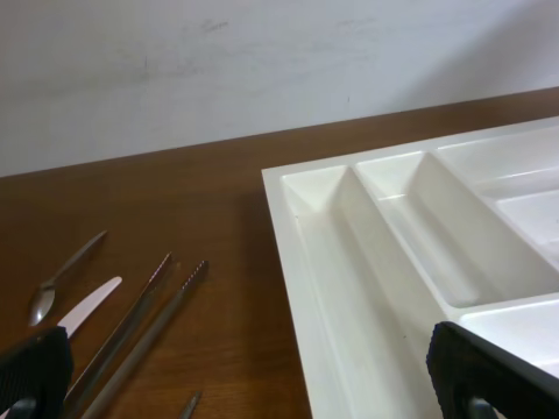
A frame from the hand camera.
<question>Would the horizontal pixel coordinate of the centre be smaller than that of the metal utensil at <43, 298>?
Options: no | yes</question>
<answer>no</answer>
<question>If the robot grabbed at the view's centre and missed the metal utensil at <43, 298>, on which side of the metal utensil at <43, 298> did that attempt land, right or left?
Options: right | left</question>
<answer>right</answer>
